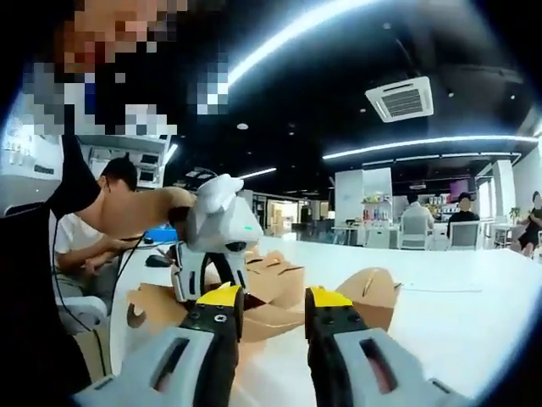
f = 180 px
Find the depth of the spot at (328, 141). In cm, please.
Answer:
354 centimeters.
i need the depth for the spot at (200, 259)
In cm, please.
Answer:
19 centimeters.
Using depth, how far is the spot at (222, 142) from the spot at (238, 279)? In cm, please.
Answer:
417 centimeters.
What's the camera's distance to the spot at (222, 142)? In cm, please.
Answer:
391 centimeters.
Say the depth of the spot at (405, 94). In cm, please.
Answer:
143 centimeters.
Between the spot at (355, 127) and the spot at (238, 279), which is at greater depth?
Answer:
The spot at (355, 127).
